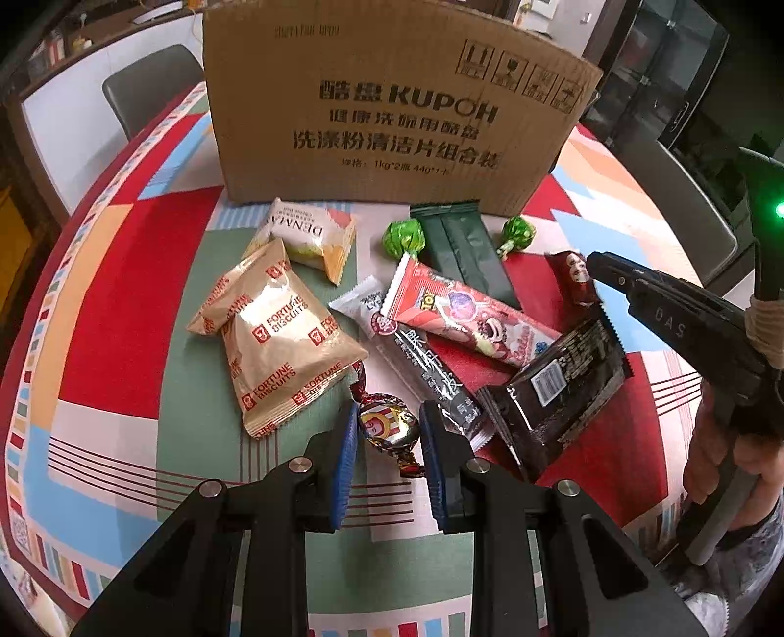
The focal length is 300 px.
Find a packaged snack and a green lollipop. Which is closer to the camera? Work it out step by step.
Packaged snack: at (287, 350), depth ≈ 12.2 cm
Green lollipop: at (401, 237), depth ≈ 16.9 cm
Comparison: 12.2 < 16.9
Closer to the camera: packaged snack
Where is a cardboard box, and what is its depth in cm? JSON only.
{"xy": [344, 100], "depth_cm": 13.0}
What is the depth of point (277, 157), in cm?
15.9
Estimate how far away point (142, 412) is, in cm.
11.9
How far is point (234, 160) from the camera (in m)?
0.15
